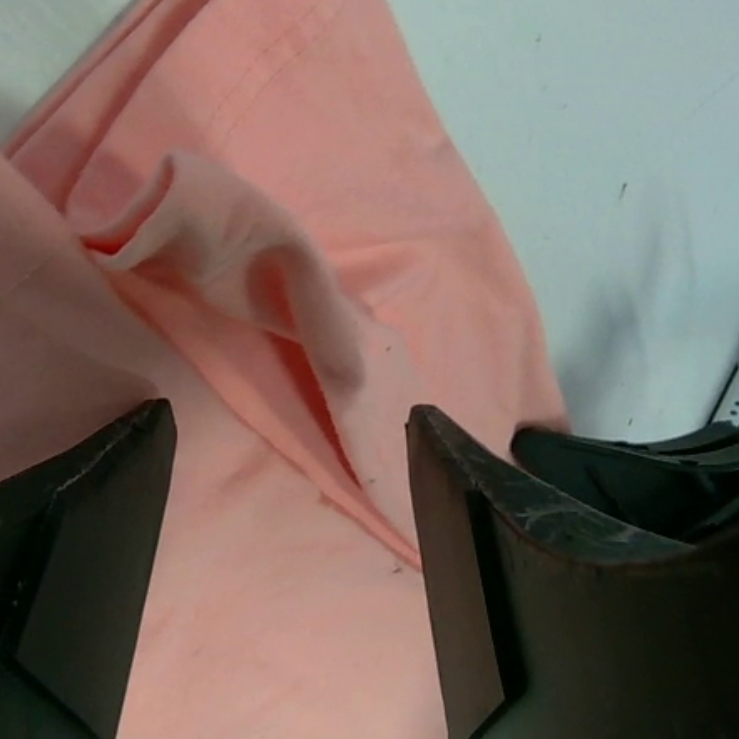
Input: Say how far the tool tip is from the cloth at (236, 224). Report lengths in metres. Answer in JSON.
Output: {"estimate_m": 0.056}
